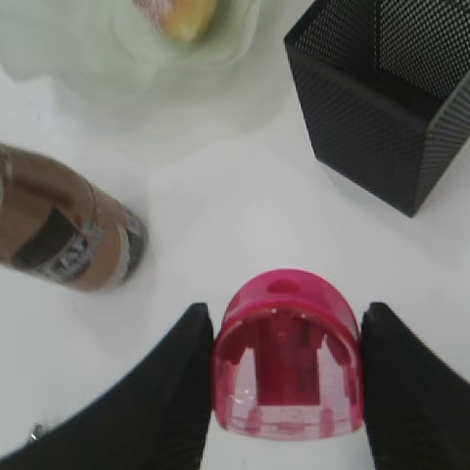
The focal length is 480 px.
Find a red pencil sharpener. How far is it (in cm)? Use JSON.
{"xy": [286, 364], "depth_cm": 10.2}
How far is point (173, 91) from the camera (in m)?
0.335
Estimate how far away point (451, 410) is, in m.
0.073
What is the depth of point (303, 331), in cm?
10.1
